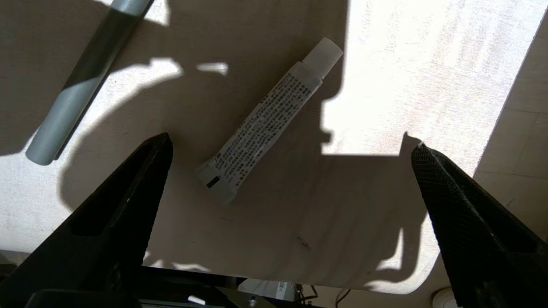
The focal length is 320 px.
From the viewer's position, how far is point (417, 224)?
14.8cm

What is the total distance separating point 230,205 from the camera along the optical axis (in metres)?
0.140

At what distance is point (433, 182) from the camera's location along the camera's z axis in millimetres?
110

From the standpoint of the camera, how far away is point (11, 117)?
121 mm

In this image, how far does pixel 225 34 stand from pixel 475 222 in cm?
9.9

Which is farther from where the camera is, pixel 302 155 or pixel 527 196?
pixel 527 196

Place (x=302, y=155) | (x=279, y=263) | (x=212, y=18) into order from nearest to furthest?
(x=212, y=18) → (x=302, y=155) → (x=279, y=263)

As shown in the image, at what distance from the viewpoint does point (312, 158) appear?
0.134m

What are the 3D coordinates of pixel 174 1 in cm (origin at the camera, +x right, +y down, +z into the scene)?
(-3.4, -5.3, 11.0)

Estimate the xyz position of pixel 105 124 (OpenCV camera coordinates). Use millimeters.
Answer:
(-66, -12, 124)

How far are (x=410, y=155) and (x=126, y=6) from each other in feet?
0.405

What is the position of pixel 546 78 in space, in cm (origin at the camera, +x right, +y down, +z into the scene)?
(77.0, -21.2, 91.1)

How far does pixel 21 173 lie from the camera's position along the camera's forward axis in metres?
0.130

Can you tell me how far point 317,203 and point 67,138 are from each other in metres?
0.107

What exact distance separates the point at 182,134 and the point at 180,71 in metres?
0.024

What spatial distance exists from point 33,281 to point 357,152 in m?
0.113

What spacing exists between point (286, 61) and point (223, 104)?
0.029m

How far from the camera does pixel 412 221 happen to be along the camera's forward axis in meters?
0.147

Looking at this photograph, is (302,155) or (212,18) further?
(302,155)

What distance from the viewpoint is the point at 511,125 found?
37.51 inches

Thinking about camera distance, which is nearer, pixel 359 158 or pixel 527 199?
pixel 359 158

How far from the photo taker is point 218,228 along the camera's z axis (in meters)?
0.144

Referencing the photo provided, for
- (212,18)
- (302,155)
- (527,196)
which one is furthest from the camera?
(527,196)
